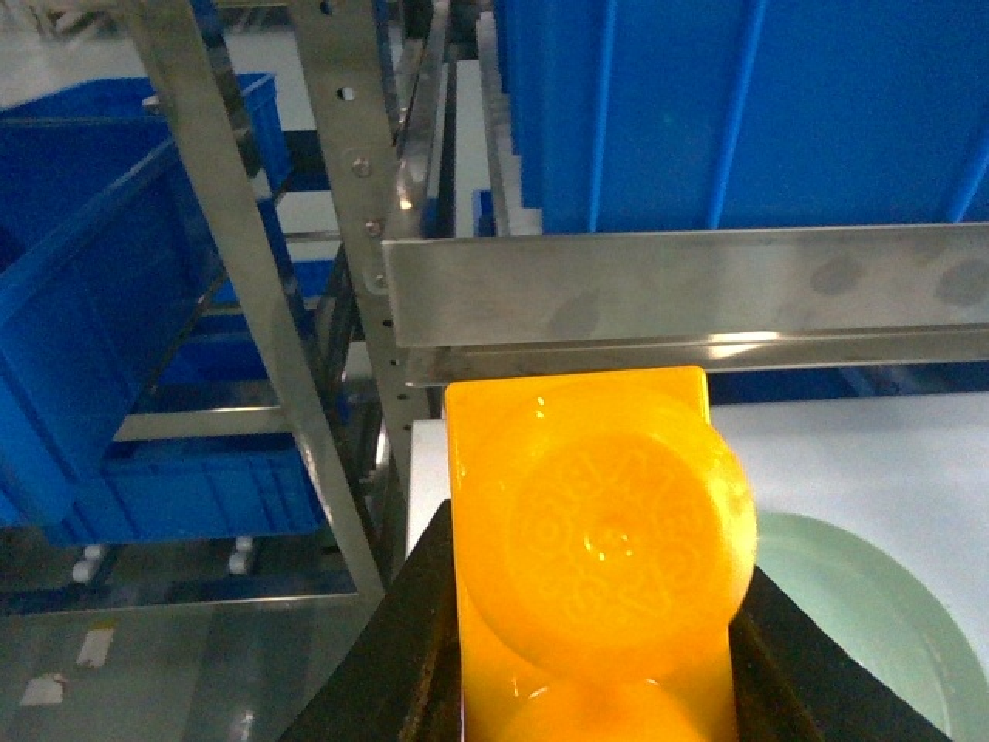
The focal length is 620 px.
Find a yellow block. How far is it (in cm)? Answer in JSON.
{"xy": [600, 526], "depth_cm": 6.5}
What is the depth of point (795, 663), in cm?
6.3
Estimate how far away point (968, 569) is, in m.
0.388
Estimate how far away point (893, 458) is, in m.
0.448
